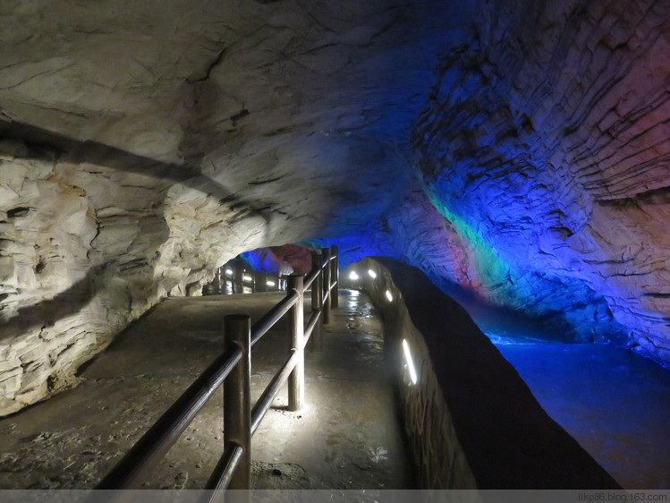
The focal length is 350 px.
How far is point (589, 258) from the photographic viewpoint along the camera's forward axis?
6506mm

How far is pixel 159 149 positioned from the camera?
181 inches

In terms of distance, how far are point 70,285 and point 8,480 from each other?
2.30 meters

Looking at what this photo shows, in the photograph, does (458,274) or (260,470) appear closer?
(260,470)

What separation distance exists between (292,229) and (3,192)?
8.76 m

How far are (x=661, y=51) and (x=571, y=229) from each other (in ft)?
13.2

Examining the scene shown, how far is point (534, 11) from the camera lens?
3.77m

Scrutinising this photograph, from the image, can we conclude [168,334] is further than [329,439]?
Yes

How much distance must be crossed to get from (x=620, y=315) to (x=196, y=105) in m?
9.08

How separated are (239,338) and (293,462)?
137cm

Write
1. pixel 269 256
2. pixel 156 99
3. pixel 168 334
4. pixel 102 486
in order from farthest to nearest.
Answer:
pixel 269 256 > pixel 168 334 > pixel 156 99 > pixel 102 486

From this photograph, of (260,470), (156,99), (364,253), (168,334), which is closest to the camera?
(260,470)

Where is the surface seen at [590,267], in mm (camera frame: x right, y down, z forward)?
(4905, 299, 6733)

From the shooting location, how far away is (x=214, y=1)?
3.24 meters

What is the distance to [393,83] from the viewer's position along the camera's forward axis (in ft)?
18.2

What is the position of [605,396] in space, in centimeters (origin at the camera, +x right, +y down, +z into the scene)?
(486, 261, 632)

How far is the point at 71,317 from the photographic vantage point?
3980 mm

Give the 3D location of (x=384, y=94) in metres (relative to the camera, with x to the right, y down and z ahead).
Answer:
(0.82, -2.61, 5.83)

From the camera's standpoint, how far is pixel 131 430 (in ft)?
9.00

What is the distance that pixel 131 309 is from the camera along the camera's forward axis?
5.29 meters

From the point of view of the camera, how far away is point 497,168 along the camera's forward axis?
6.58 m

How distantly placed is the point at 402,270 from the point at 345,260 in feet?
36.6
